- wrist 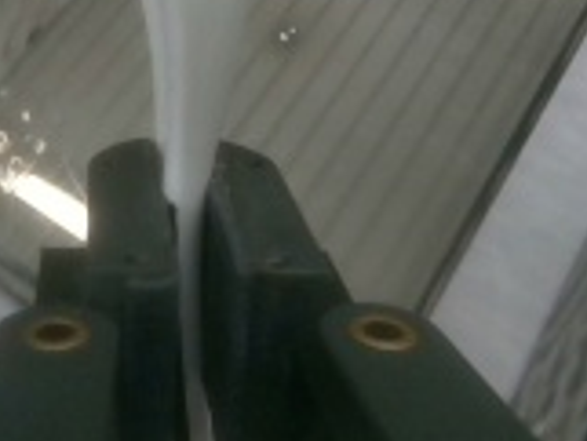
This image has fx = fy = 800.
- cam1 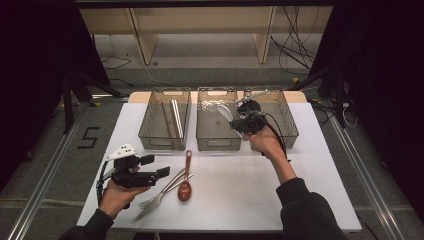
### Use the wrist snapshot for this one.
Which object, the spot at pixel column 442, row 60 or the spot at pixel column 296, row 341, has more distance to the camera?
The spot at pixel column 442, row 60.

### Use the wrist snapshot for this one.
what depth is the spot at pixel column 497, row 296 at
0.254 meters.

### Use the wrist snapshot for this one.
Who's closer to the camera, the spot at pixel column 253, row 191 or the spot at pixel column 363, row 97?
The spot at pixel column 253, row 191.

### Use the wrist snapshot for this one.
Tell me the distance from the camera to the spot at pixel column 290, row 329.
0.078 meters.

